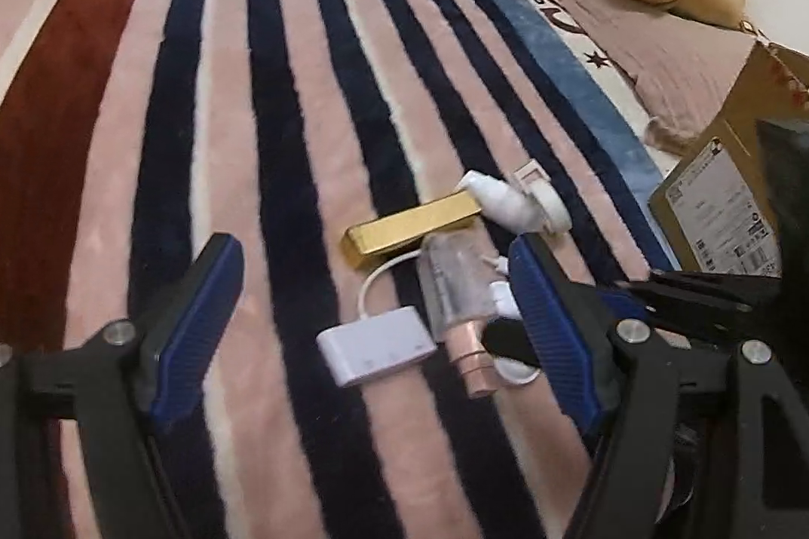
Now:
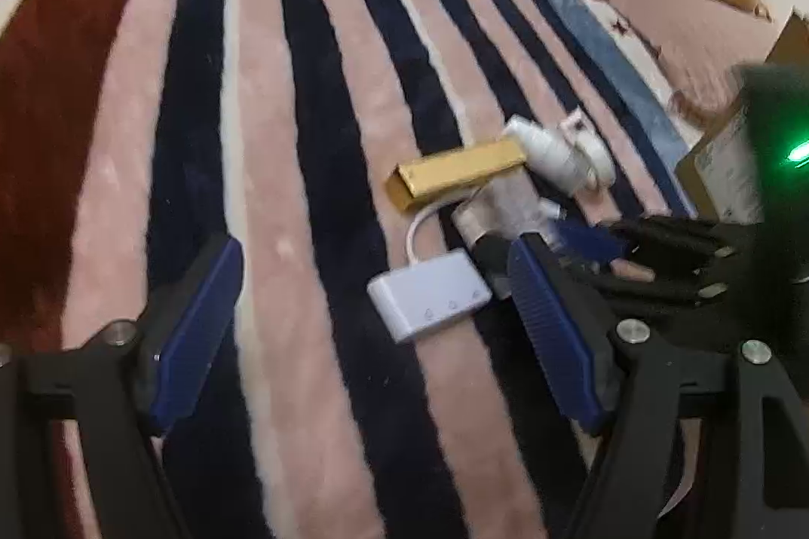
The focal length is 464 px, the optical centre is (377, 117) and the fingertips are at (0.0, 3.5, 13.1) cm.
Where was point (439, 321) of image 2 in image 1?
[382, 370]
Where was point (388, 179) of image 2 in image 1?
[342, 240]
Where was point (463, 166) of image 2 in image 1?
[414, 225]
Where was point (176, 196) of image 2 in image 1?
[152, 261]
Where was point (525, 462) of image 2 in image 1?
[467, 494]
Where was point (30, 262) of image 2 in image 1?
[30, 320]
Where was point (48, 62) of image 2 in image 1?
[38, 143]
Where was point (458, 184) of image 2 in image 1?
[410, 241]
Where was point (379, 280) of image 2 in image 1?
[328, 333]
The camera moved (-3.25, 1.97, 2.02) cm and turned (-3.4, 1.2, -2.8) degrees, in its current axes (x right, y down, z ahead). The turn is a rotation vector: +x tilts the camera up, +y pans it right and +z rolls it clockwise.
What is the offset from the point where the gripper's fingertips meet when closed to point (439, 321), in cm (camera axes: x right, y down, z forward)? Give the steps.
Match in image 1: (382, 370)
Lens distortion: too large to triangulate
Depth by eye ~ 17.4 cm
Right of the camera ~ 2.5 cm
Down from the camera ~ 8.3 cm
Offset = (right, down, depth) - fingertips = (2.5, 8.3, 17.4) - (0.0, 3.5, 13.1) = (2.5, 4.8, 4.3) cm
Is that point where the fingertips would close? no
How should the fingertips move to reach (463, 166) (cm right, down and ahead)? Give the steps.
Match in image 1: (414, 225)
Lens distortion: small
Corrected for the turn = (414, 225) rotated by (3.4, -1.2, 2.8) degrees = (399, 198)
Shift in x = 399 - 463 = -64 px
Pixels from centre = 399 - 377 = 22 px
Depth = (focal length * move right - pixels from centre * move ahead) / shift = (464 * (-3.25) - 22 * 2.02) / (-64) = (-1508 - 44.44) / (-64) = -1552.44 / (-64) = 24.3 cm
Right of the camera = (x - centre x) * depth / focal length = (463 - 377) * 24.3 / 464 = 4.5 cm
Down from the camera = (y - centre y) * depth / focal length = (166 - 117) * 24.3 / 464 = 2.6 cm
Offset = (right, down, depth) - fingertips = (4.5, 2.6, 24.3) - (0.0, 3.5, 13.1) = (4.5, -0.9, 11.2) cm
Is that point where the fingertips would close? no
